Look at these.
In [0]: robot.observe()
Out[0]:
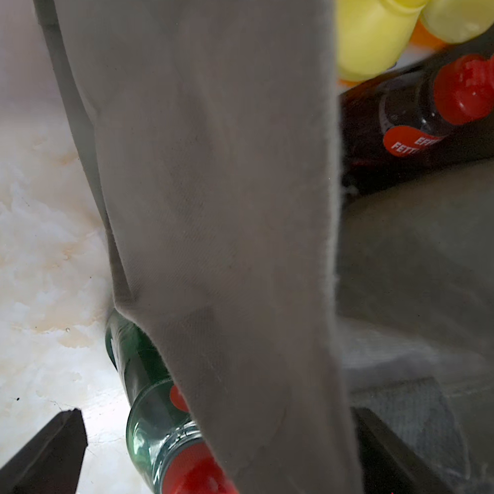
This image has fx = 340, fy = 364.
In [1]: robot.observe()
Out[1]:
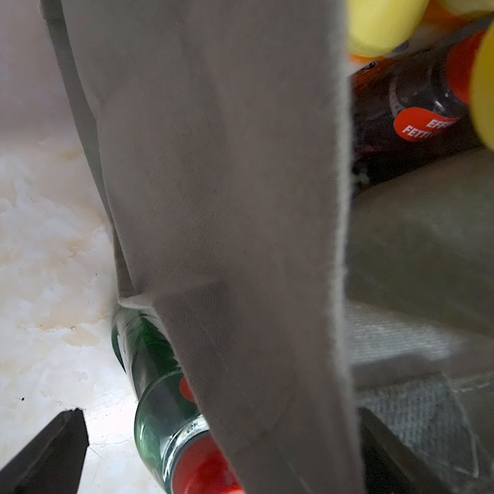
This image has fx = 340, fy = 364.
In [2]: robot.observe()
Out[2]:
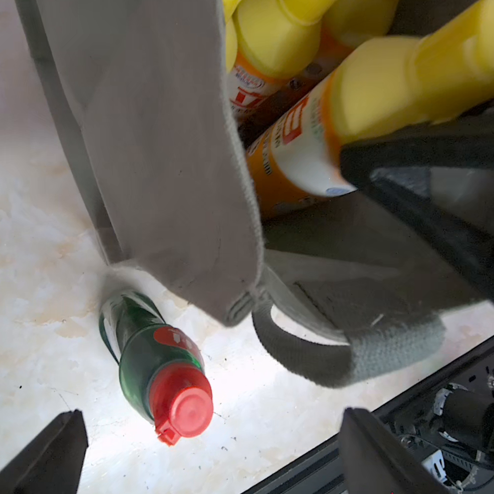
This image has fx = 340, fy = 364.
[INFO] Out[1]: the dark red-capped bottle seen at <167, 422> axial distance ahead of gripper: 3.4 cm.
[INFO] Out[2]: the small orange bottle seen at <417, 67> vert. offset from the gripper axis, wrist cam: Up 8.6 cm.
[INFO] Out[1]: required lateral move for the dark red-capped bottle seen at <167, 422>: Left.
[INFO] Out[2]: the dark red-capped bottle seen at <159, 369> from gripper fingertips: 8.1 cm.
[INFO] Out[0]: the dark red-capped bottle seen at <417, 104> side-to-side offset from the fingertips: Right 11.6 cm.
